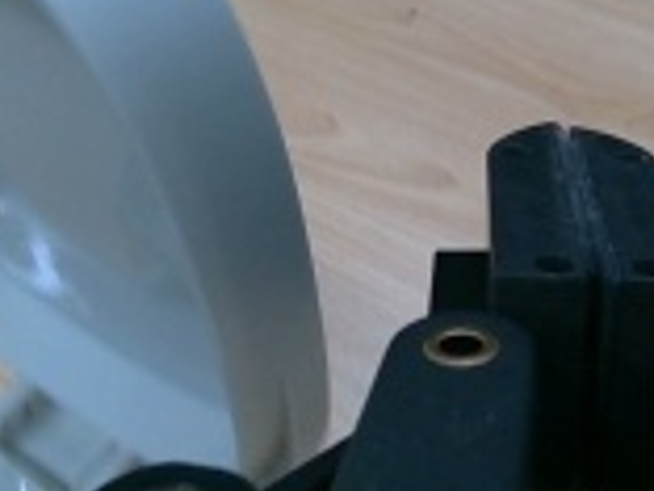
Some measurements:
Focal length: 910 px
Relative to the camera, the spot at pixel 551,329 sits at a depth of 79mm.
Of the spot at pixel 450,224 and the spot at pixel 496,354, the one with the larger depth is the spot at pixel 450,224.
Seen from the camera, the spot at pixel 517,451 lies at a depth of 62mm.
As far as I can tell, the spot at pixel 358,363 is 252mm from the camera.
